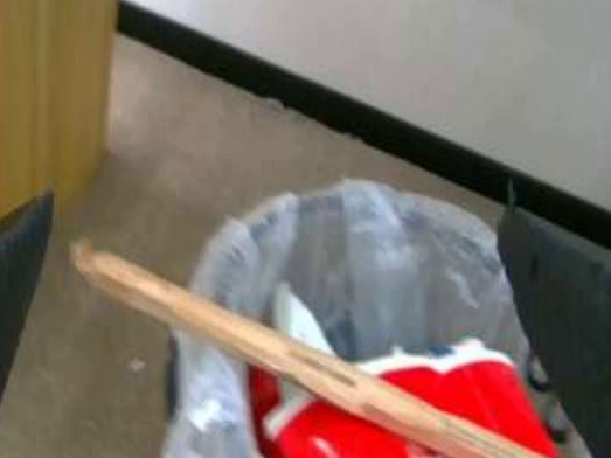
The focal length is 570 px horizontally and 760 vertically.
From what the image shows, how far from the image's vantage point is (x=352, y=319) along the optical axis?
1.260ft

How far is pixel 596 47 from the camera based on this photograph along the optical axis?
0.890 metres

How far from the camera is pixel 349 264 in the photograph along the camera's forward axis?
0.372m

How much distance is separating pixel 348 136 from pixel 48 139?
21.19 inches

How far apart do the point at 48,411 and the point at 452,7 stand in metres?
0.707

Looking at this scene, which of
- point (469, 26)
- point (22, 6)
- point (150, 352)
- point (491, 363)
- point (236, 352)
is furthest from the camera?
point (469, 26)

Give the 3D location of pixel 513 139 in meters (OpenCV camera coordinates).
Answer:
(0.329, -0.108, 0.967)

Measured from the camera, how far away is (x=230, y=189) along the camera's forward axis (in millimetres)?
872

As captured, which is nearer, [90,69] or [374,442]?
[374,442]

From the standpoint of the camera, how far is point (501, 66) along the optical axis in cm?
92.2

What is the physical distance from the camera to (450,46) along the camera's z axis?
0.920m

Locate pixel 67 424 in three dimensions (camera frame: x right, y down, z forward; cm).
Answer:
(-24.0, 14.8, 55.1)

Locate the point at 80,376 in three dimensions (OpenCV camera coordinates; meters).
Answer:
(-0.241, 0.119, 0.586)

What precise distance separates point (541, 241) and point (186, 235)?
2.290 ft

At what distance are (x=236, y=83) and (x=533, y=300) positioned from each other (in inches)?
36.45

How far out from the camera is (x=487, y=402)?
1.044 ft

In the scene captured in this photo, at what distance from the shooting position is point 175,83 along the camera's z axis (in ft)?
3.338

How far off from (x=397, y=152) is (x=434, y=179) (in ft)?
0.225

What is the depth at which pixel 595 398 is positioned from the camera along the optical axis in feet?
0.332

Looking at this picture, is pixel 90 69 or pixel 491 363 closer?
pixel 491 363

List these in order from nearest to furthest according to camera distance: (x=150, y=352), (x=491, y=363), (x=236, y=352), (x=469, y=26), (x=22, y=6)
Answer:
(x=236, y=352)
(x=491, y=363)
(x=22, y=6)
(x=150, y=352)
(x=469, y=26)

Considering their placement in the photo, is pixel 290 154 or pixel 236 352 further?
pixel 290 154

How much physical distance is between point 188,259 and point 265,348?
0.484 metres
